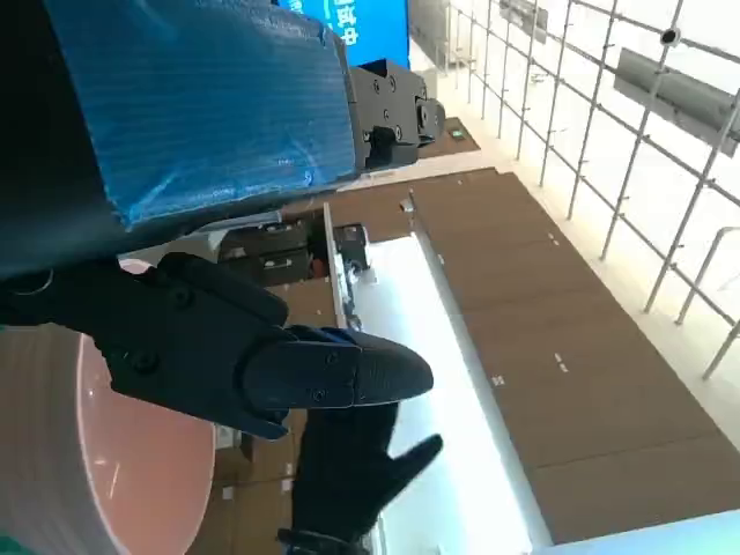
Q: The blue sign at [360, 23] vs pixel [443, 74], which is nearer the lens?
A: the blue sign at [360, 23]
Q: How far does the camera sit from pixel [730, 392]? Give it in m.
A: approx. 2.41 meters
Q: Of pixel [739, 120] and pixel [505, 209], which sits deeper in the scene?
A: pixel [505, 209]
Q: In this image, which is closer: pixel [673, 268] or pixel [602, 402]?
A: pixel [602, 402]
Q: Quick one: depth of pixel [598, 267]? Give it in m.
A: approx. 3.16 meters
